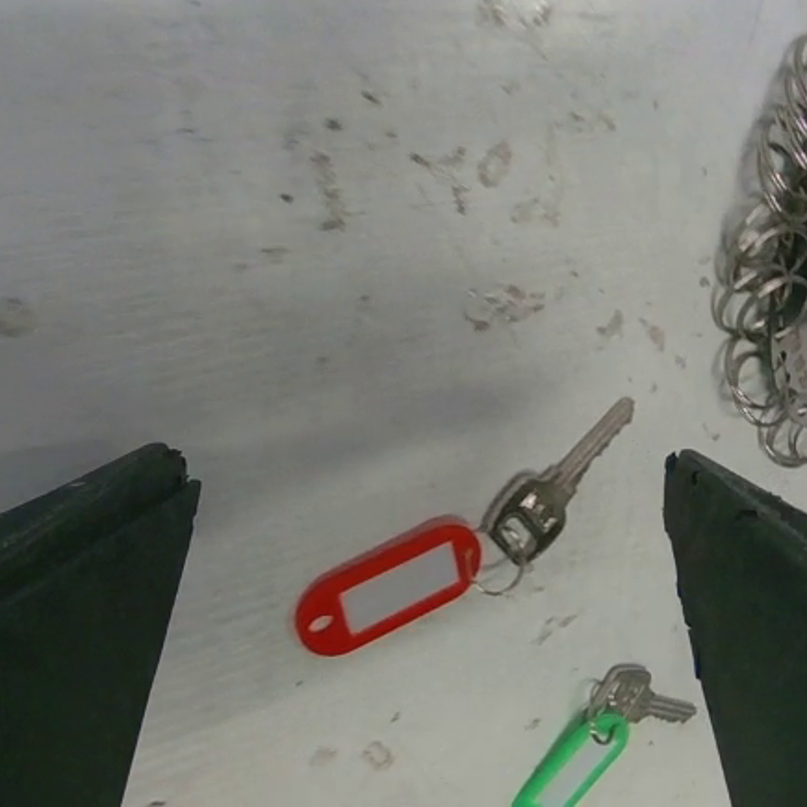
Spin the picture half a turn in its own plane. Which side of the green key at x=594, y=741 is the red key tag at x=412, y=574 on then, right or left?
Answer:
right
If this photo were flipped top-to-bottom, on which side of centre would the green key at x=594, y=741 be: right or left?
Answer:
right
Suppose the picture is drawn on a screen starting at its top row. Which shows up first, the green key at x=594, y=741 or the bare silver key at x=522, y=527?
Answer:
the bare silver key
